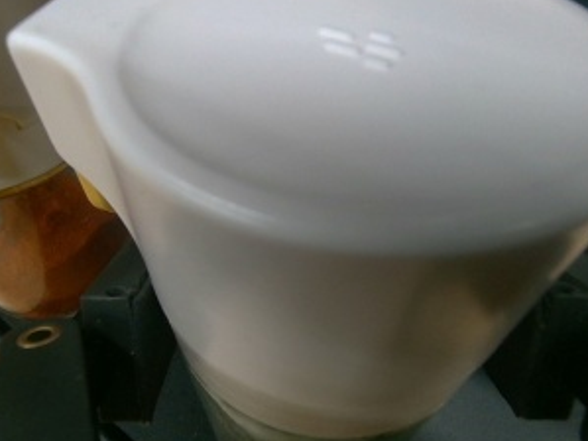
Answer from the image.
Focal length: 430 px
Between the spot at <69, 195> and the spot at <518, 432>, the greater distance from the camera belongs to the spot at <518, 432>.
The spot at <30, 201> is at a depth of 10.8 cm.
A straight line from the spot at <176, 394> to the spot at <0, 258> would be 7.5 cm long.
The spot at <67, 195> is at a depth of 11.6 cm.
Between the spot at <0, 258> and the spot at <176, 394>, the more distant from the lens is the spot at <176, 394>.
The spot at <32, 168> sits 10.0 cm from the camera.
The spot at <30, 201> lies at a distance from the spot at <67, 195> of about 1.0 cm.
